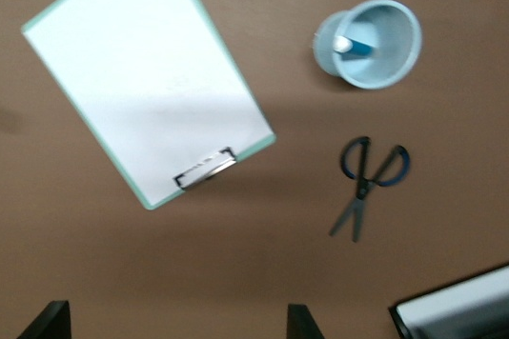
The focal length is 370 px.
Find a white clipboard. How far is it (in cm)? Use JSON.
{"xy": [131, 44], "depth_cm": 49.3}
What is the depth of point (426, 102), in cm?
50.0
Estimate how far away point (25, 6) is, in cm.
48.5
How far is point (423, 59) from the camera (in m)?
0.48
